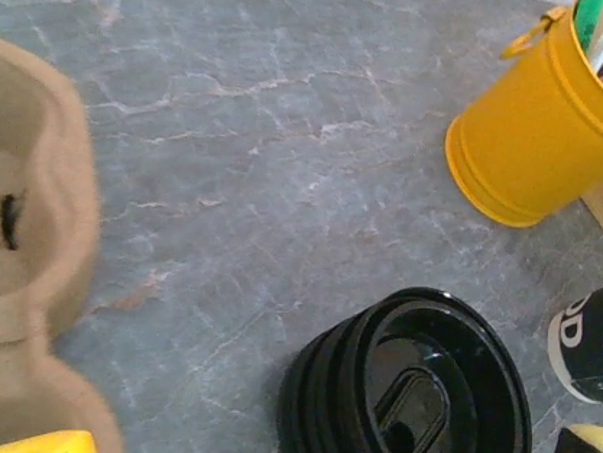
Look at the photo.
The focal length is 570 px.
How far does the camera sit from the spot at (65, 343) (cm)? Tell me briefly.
The depth is 24.3 cm.

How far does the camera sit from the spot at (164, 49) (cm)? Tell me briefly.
The depth is 32.9 cm.

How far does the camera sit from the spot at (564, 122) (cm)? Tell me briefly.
The depth is 30.3 cm.

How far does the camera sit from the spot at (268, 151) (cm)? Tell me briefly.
The depth is 32.7 cm.

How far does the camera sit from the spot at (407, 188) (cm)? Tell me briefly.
The depth is 35.7 cm.

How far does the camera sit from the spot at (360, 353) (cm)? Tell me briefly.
The depth is 20.7 cm.

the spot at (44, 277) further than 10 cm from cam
yes

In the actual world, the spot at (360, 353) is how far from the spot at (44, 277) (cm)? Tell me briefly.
Around 11.0 cm.

